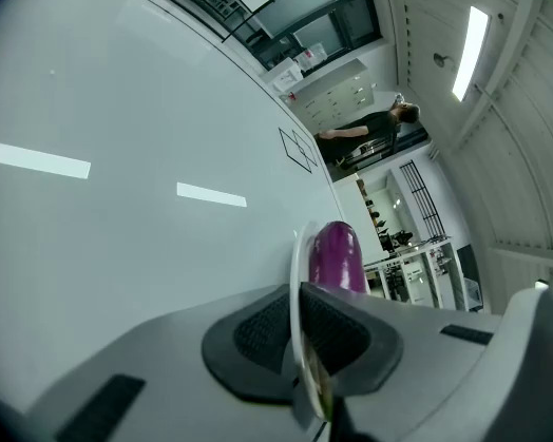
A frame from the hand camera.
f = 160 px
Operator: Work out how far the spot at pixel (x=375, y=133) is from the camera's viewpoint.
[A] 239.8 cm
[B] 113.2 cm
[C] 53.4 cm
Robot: B
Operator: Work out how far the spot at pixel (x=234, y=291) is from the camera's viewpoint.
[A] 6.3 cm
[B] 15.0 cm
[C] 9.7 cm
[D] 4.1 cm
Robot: C
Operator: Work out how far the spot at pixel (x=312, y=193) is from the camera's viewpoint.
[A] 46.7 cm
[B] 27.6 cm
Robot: B
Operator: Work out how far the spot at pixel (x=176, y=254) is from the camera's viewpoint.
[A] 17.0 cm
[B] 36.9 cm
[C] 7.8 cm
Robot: C
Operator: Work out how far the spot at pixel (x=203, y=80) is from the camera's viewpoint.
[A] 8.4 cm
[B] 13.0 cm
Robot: B
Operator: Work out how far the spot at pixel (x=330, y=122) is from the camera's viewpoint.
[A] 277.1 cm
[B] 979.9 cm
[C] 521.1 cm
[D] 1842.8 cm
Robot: A
